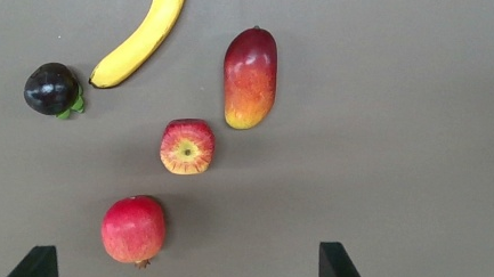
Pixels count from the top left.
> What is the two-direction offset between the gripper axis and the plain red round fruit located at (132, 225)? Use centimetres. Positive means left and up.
[9.1, -12.9]
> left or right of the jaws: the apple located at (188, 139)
left
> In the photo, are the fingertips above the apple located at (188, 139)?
no
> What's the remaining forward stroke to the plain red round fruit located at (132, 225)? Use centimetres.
33.9
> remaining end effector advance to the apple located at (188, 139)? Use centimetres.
34.1
